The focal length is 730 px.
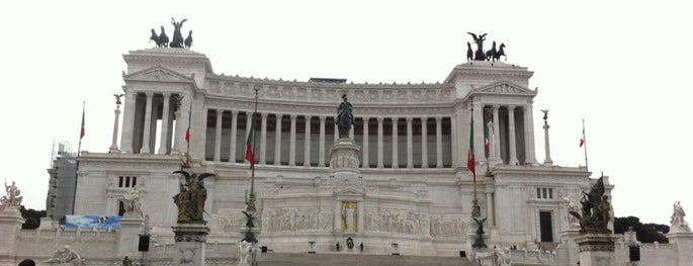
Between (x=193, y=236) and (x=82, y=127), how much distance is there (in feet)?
147

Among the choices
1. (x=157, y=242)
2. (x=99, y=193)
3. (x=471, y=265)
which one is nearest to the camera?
(x=471, y=265)

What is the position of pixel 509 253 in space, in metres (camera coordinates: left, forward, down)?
(-10.56, 47.23, 7.81)

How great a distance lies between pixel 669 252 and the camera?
2149 inches

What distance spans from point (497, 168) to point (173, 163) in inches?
1288

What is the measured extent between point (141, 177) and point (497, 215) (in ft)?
118

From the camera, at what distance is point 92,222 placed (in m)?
58.7

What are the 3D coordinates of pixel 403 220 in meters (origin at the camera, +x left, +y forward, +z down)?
(-4.84, 62.22, 7.52)

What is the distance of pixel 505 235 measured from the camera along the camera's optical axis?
220 feet

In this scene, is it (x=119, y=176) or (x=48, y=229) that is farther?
(x=119, y=176)

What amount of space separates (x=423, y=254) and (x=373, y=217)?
201 inches

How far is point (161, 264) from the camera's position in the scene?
49039 mm

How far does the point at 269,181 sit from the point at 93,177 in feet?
57.0

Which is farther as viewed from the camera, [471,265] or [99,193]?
[99,193]

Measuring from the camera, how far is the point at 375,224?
2399 inches

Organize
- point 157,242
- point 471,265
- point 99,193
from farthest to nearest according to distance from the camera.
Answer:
point 99,193 → point 157,242 → point 471,265

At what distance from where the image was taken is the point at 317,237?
59.5 meters

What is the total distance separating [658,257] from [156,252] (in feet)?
120

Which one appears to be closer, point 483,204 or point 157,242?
point 157,242

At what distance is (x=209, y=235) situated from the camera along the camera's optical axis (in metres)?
61.4

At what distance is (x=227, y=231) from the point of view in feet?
206

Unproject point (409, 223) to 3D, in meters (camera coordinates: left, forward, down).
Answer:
(-5.39, 62.53, 7.73)

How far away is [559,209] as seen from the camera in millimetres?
72962
